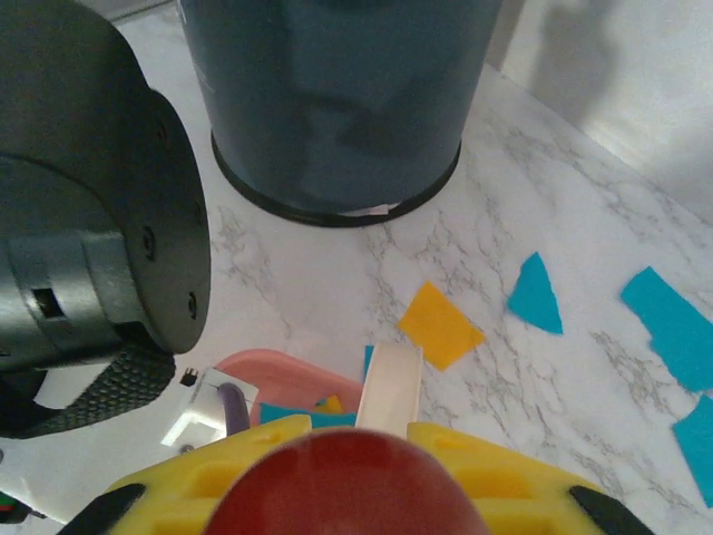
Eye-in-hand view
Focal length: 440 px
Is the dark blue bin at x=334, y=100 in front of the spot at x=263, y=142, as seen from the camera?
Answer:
Yes.
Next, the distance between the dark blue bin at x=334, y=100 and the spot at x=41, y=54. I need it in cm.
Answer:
20.7 cm.
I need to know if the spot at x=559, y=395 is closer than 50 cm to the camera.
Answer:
Yes.
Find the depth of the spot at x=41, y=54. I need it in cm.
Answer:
6.5 cm.
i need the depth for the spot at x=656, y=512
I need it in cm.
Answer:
26.9 cm.
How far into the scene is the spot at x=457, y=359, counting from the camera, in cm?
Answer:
31.2 cm.
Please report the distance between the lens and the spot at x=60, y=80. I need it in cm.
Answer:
6.5 cm.
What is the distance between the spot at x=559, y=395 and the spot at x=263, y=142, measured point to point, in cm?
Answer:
27.0 cm.
